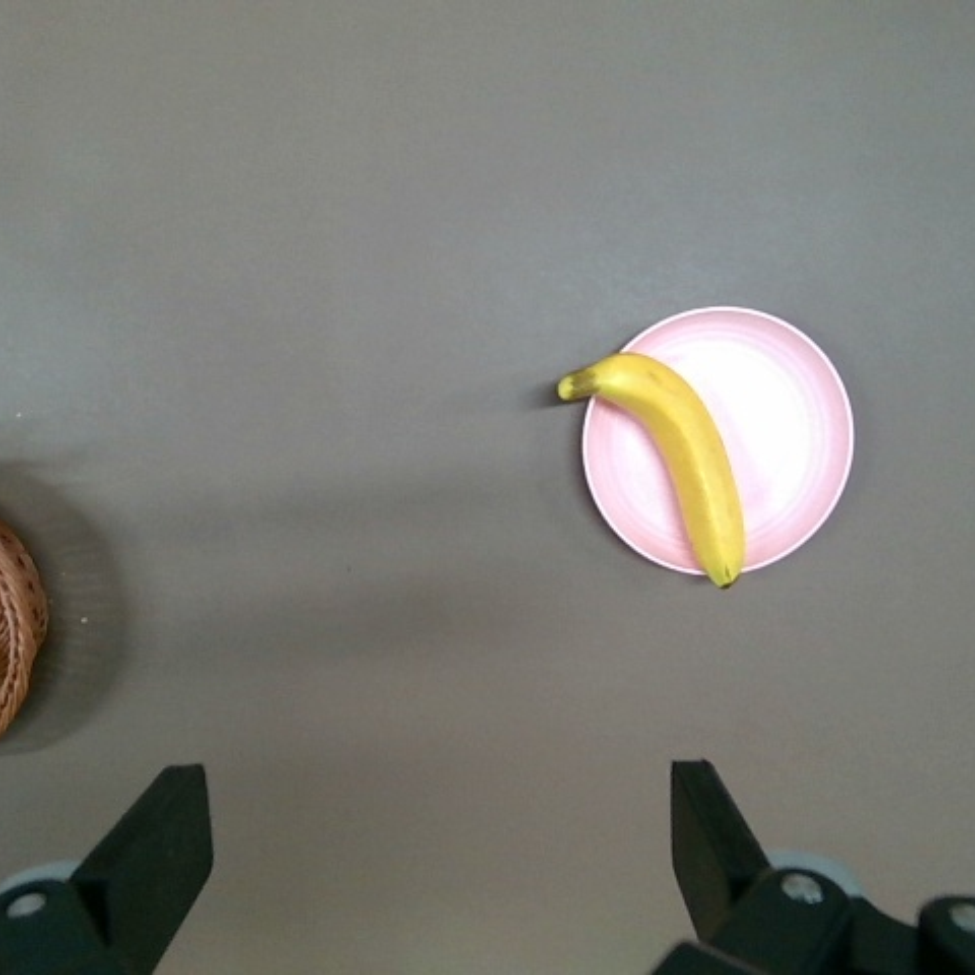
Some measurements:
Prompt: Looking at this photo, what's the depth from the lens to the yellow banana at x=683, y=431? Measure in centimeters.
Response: 55.2 cm

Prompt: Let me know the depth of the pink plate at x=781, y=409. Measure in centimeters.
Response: 58.0 cm

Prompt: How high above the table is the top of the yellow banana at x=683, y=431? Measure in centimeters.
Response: 5.1 cm

